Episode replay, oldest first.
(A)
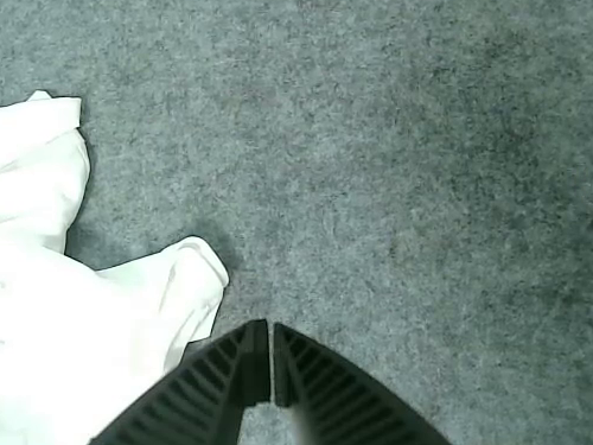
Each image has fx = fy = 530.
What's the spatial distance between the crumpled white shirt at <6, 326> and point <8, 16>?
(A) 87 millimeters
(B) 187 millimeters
(B) 187 millimeters

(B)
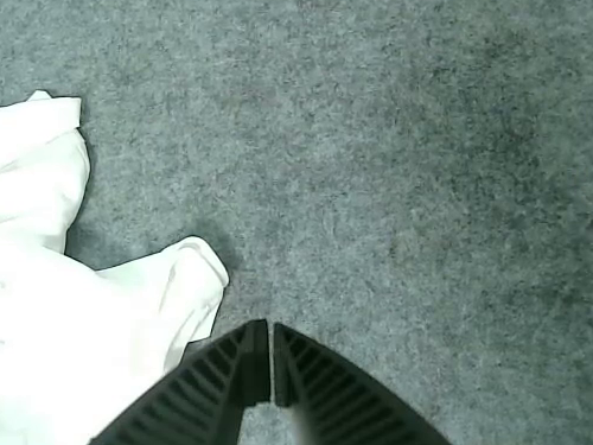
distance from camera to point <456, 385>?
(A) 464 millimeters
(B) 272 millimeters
(B) 272 millimeters

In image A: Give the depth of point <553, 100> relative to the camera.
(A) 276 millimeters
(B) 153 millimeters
(A) 276 millimeters

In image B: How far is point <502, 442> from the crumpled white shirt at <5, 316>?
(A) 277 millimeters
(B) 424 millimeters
(A) 277 millimeters

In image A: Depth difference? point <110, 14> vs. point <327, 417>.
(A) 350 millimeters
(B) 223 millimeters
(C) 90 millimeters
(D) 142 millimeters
(B) 223 millimeters

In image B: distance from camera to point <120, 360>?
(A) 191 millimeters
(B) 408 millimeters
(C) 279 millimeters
(C) 279 millimeters

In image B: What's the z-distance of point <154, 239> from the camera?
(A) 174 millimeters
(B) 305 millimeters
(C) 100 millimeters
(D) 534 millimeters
(B) 305 millimeters

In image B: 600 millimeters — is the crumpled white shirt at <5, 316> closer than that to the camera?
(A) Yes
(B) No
(A) Yes

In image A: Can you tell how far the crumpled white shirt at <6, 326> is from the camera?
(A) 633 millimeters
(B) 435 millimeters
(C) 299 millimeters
(C) 299 millimeters

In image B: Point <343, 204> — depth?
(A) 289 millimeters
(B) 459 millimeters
(A) 289 millimeters

